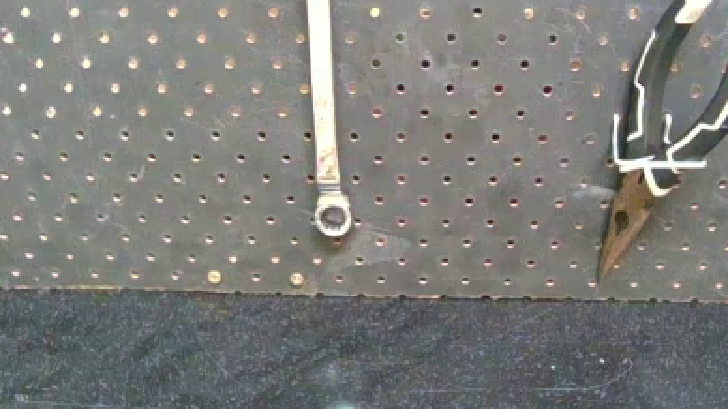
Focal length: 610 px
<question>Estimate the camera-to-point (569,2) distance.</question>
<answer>303mm</answer>
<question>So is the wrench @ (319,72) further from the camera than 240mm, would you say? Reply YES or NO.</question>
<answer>YES</answer>
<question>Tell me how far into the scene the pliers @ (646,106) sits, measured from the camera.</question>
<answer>314mm</answer>
